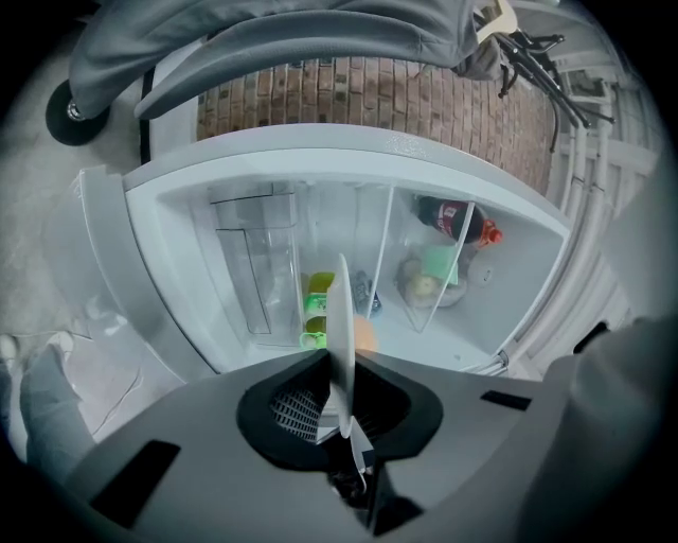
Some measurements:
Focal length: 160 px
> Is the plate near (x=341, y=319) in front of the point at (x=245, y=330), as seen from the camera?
Yep.
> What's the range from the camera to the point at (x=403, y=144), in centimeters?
It's 10.8 cm away.
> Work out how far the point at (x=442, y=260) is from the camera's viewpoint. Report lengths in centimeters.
About 39.1 cm from the camera.
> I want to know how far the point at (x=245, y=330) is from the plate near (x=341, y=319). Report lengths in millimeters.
Around 364 mm.
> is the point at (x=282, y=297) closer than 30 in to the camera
Yep.
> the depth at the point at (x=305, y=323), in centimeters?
37.9 cm or so.
